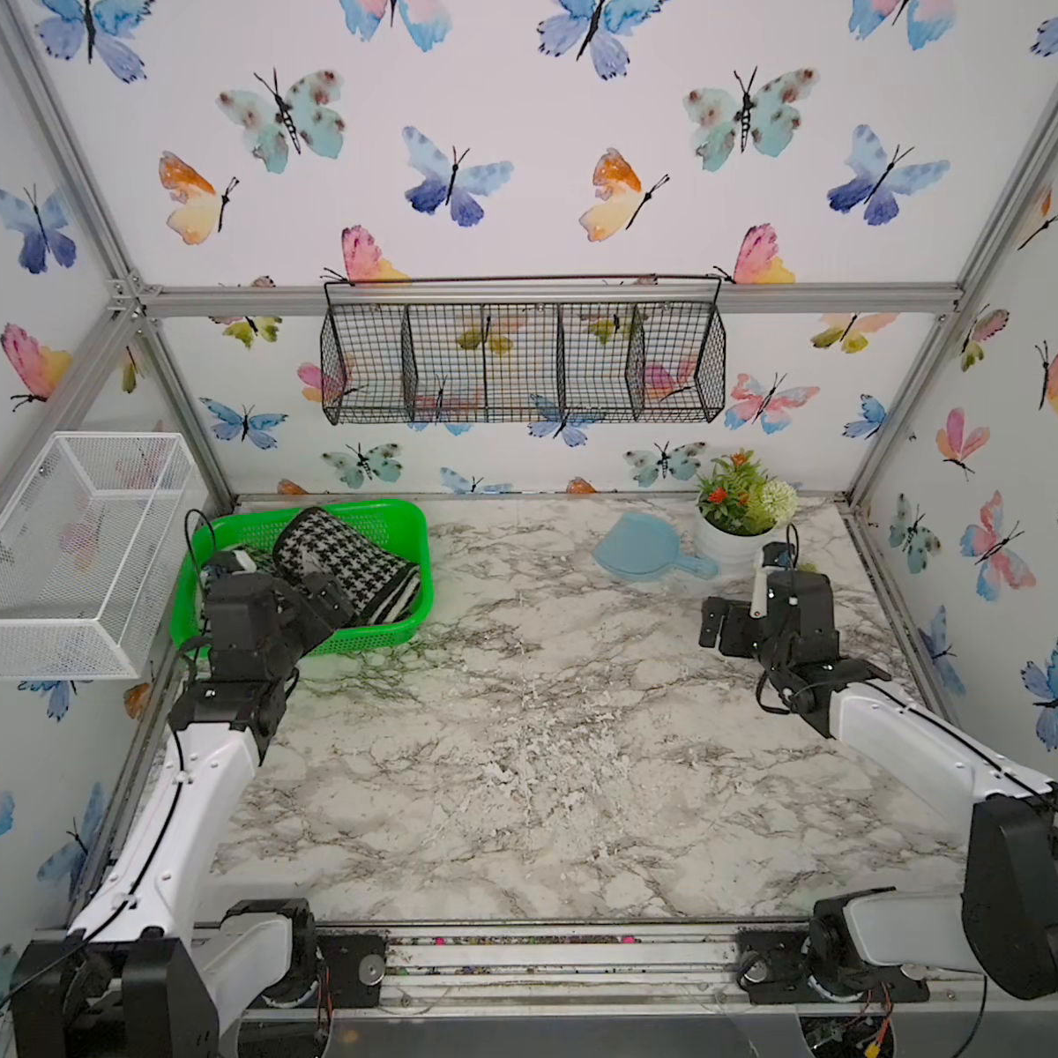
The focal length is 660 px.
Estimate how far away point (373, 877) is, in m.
0.823
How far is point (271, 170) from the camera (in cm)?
84.4
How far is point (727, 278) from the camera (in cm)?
95.5
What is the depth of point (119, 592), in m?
0.611
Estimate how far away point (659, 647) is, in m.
1.029
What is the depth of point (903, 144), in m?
0.827
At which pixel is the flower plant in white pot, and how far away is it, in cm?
(740, 509), 100.8 cm
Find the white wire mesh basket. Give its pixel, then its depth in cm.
(79, 581), 61.9 cm
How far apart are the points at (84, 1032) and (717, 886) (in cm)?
66.4
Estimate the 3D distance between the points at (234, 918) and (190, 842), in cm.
23.7
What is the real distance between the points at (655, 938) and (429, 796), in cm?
32.3
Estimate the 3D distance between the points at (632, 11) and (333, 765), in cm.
97.4
